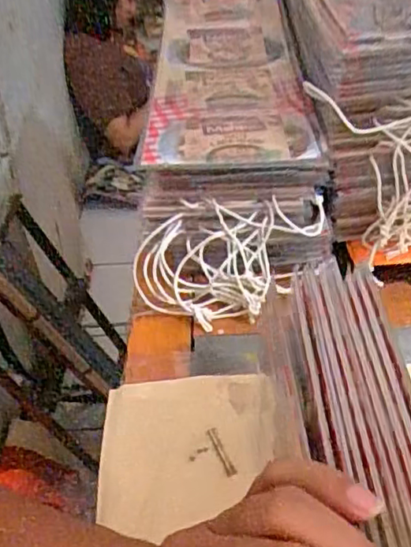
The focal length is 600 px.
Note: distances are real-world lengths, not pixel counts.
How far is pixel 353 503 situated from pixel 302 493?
1.8 centimetres

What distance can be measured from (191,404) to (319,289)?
5.77 inches

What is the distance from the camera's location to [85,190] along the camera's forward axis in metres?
2.387

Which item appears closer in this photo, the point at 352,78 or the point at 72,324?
the point at 352,78

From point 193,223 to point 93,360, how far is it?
81.6cm

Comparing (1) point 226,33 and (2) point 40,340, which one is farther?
(2) point 40,340

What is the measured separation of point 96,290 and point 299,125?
172.7cm

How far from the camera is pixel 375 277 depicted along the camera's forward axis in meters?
0.485

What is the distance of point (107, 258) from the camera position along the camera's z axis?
7.042ft

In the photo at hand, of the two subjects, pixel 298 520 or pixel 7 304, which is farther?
pixel 7 304

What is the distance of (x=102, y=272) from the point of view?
2.086 m

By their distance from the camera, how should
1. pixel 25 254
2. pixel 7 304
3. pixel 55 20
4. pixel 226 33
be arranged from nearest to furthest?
pixel 226 33 → pixel 7 304 → pixel 25 254 → pixel 55 20

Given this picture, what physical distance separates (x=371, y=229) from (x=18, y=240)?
39.12 inches

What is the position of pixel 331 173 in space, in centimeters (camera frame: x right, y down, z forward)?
(9.6, -7.5, 45.6)

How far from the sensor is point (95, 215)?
2.248 metres

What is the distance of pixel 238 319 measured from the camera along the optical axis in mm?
468

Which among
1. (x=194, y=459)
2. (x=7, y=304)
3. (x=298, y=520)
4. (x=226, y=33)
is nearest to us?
(x=298, y=520)

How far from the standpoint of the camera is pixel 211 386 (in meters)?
0.420

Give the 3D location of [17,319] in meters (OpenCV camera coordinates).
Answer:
(-0.354, 0.089, 1.153)

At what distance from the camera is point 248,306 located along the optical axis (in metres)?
0.464

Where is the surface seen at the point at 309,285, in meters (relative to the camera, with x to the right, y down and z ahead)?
(0.054, 0.006, 0.306)

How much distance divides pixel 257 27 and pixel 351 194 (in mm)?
247

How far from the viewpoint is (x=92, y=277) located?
2.106m
